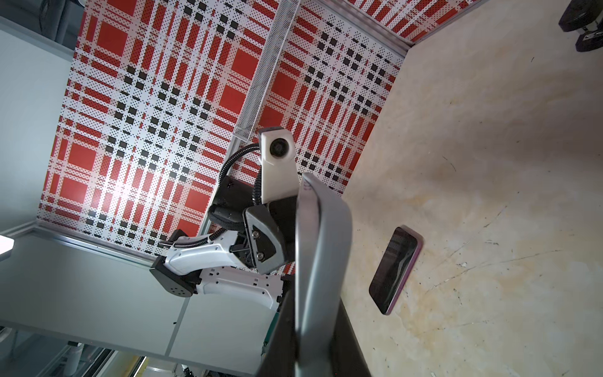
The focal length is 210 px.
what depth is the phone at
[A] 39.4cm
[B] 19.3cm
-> A
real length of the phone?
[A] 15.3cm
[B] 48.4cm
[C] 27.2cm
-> A
